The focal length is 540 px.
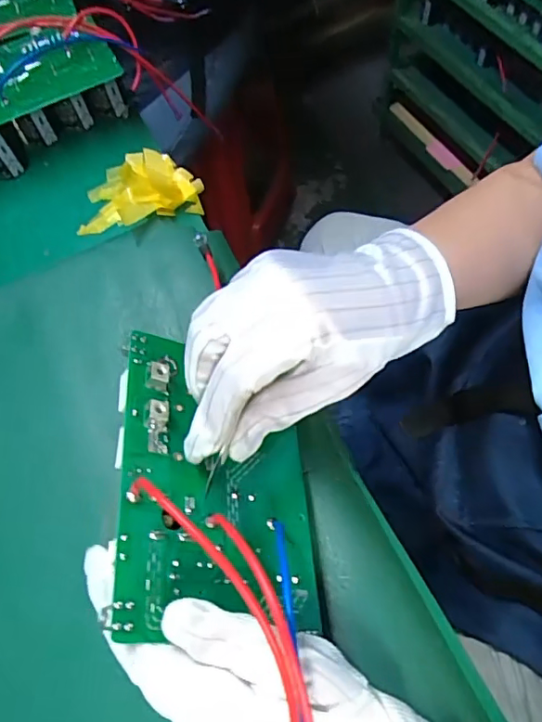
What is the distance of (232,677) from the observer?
0.23 meters

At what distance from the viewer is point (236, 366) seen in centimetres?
23.6

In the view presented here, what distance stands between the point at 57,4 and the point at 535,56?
0.76m

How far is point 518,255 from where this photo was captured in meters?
0.35

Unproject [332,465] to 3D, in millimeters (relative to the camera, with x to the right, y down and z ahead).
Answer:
(41, 69, 355)

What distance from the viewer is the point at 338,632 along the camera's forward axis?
0.31m

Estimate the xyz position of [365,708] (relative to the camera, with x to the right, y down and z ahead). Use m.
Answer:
(0.040, 0.148, 0.229)

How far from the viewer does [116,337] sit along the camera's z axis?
41.2cm

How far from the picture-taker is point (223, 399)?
0.24 m

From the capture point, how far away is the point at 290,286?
247 mm

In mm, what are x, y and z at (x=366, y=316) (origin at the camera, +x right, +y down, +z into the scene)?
(44, -21, 251)

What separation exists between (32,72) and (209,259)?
0.27m

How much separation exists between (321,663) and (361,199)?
135.9 centimetres

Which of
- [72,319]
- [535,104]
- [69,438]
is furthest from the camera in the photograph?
[535,104]

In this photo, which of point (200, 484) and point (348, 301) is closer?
point (348, 301)

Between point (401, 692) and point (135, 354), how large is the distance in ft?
0.76

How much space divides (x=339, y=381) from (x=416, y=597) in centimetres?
15.3

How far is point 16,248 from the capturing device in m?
0.45

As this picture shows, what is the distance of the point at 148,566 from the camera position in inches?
9.50

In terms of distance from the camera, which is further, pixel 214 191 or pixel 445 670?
pixel 214 191

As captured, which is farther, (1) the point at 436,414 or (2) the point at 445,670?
(1) the point at 436,414

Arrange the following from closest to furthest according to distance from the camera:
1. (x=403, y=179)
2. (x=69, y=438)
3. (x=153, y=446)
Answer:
(x=153, y=446), (x=69, y=438), (x=403, y=179)

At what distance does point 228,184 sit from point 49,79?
0.59 meters
